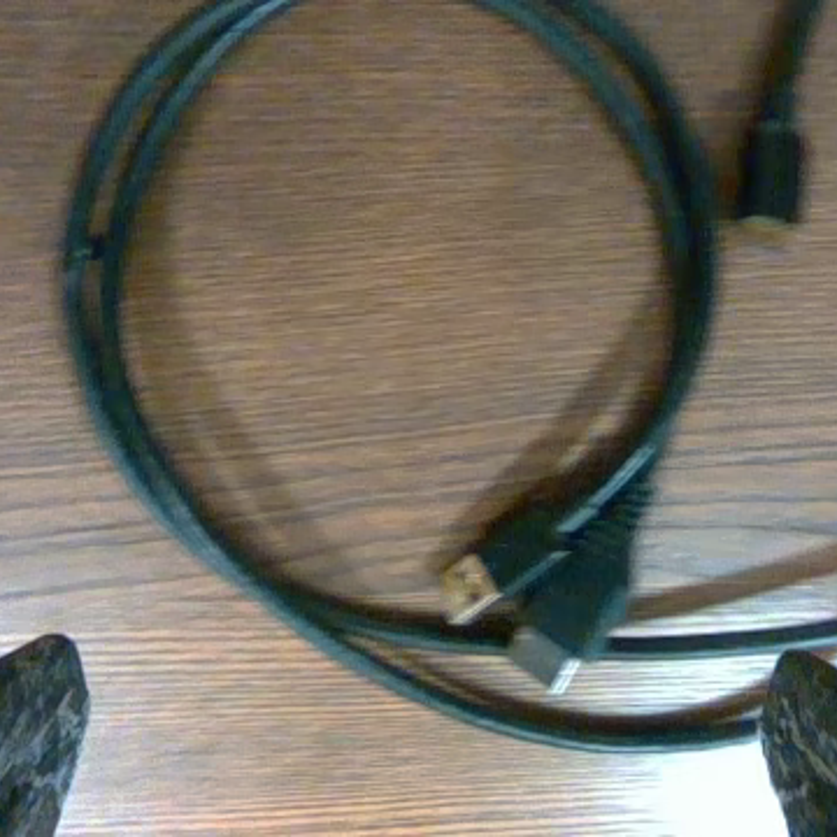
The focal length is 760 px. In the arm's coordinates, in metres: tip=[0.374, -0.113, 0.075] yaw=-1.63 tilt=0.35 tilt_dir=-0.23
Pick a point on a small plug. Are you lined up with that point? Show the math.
Small plug: pixel (519, 549)
Spot straight below the gripper: (416, 523)
Offset right in the image ≈ 0.023 m
Offset up in the image ≈ -0.004 m
Image right, in the arm's axes = (cos(yaw), sin(yaw)) = (cos(-1.63), sin(-1.63)) = (-0.059, -0.998)
Image up, in the arm's axes = (-sin(yaw), cos(yaw)) = (0.998, -0.059)
Move = offset right · image right + offset up · image up = 0.023 · (-0.059, -0.998) + (-0.004) · (0.998, -0.059) = (-0.005, -0.023) m
Target = tip + move = (0.374, -0.113) + (-0.005, -0.023) = (0.369, -0.136) m
Distance to move = √((-0.005)² + (-0.023)²) = 0.024 m
Lined up (within 0.02 m)? 0.024 ≥ 0.02, so no
